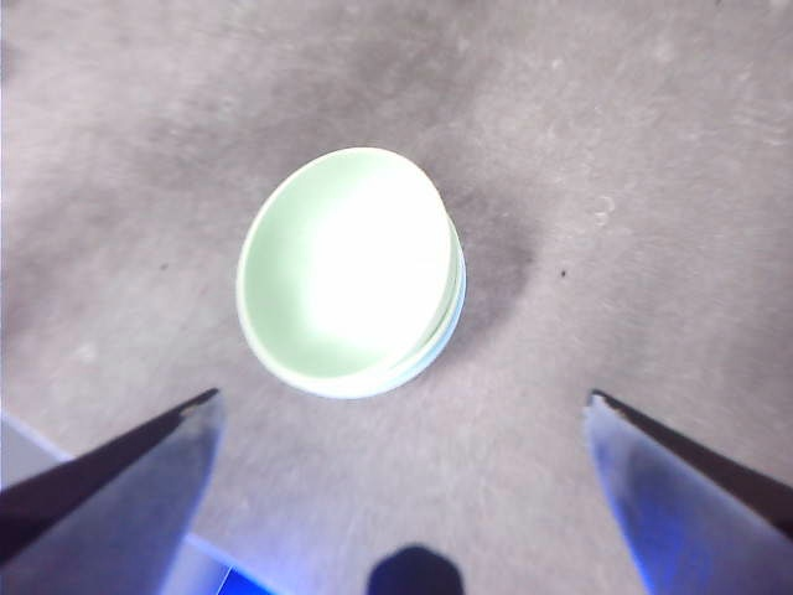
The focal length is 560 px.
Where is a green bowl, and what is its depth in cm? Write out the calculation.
Location: (351, 273)
Opposite edges: (303, 166), (392, 387)
Span in the image = √((392 − 303)² + (387 − 166)²) = 238 px
Actual span ≈ 14.3 cm
Distance = focal length × actual span ÷ span in the image = 560 × 14.3 ÷ 238 = 33.6 cm
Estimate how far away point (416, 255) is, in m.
0.351
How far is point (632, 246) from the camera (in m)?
0.360
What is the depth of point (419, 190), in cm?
31.9
